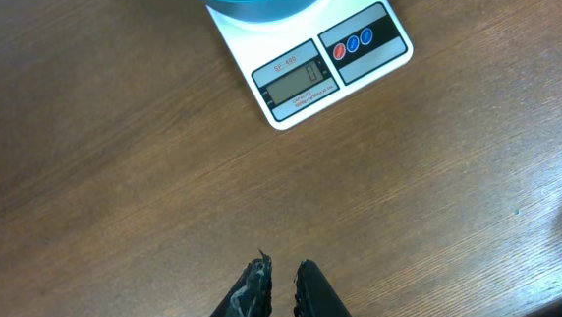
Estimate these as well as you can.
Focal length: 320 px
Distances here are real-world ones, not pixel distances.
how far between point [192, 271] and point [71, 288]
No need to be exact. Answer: Just about 13 cm.
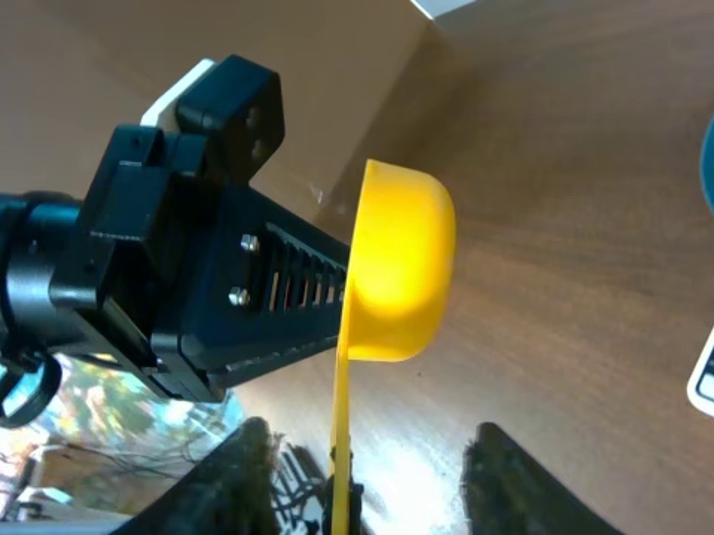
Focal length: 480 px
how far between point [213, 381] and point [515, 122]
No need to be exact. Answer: Just about 52 cm.
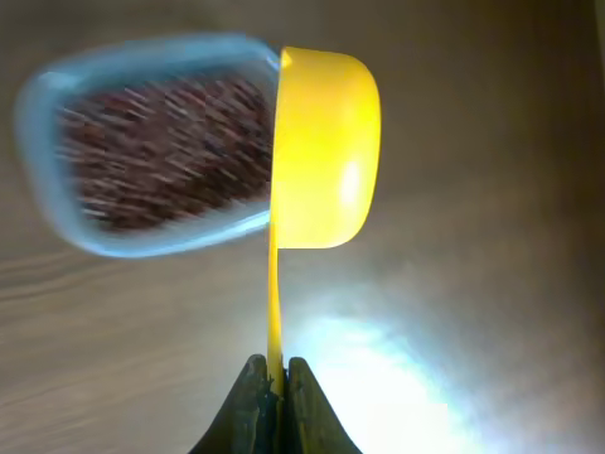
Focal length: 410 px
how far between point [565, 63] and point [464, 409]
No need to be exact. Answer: Just about 37 cm.
